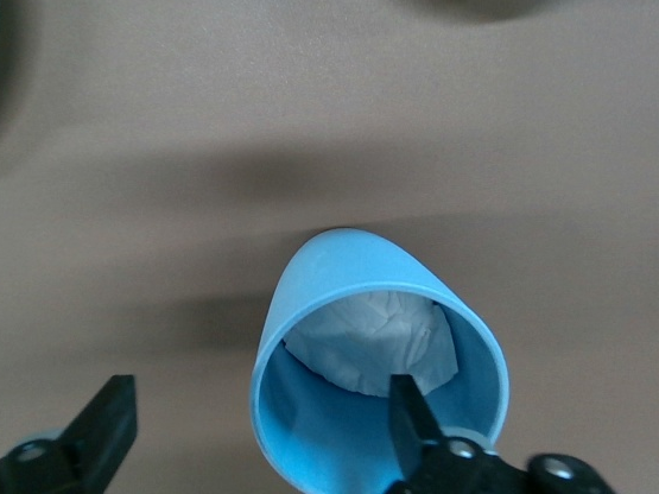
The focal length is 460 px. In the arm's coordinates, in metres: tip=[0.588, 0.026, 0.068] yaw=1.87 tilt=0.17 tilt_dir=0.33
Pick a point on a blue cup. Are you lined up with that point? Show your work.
Blue cup: pixel (321, 434)
Going straight down, the gripper lands at: (263, 388)
Error right in the picture ≈ 0.021 m
Error up in the picture ≈ -0.020 m
Picture right, in the arm's axes = (cos(yaw), sin(yaw)) = (cos(1.87), sin(1.87)) = (-0.295, 0.956)
Picture up, in the arm's axes = (-sin(yaw), cos(yaw)) = (-0.956, -0.295)
Move = error right · picture right + error up · picture up = 0.021 · (-0.295, 0.956) + (-0.020) · (-0.956, -0.295) = (0.013, 0.026) m
New position = tip + move = (0.588, 0.026) + (0.013, 0.026) = (0.601, 0.052) m
Length of the move = √(0.013² + 0.026²) = 0.029 m
Lined up (within 0.02 m)? 0.029 ≥ 0.02, so no
